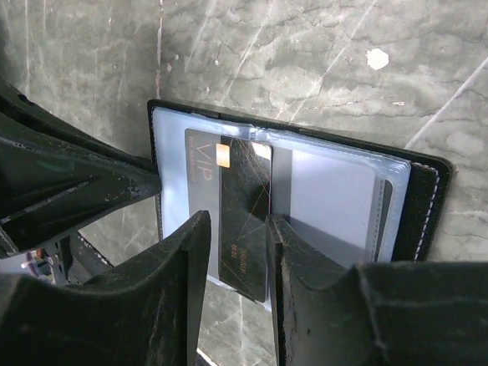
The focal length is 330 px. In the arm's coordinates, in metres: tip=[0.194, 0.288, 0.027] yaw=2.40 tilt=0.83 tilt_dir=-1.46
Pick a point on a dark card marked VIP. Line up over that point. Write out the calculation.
Dark card marked VIP: at (245, 189)
Where the gripper would land: (258, 207)
Error right in the image ≈ -0.008 m
Error up in the image ≈ 0.007 m
Image right, in the arm's axes = (cos(yaw), sin(yaw)) = (cos(2.40), sin(2.40)) = (-0.737, 0.675)
Image up, in the arm's axes = (-sin(yaw), cos(yaw)) = (-0.675, -0.737)
Move = error right · image right + error up · image up = -0.008 · (-0.737, 0.675) + 0.007 · (-0.675, -0.737) = (0.001, -0.011) m
Target = tip + move = (0.194, 0.288) + (0.001, -0.011) = (0.195, 0.277) m
Length of the move = √(0.001² + (-0.011)²) = 0.011 m
Lined up before moving (within 0.02 m)? 0.011 < 0.02, so yes
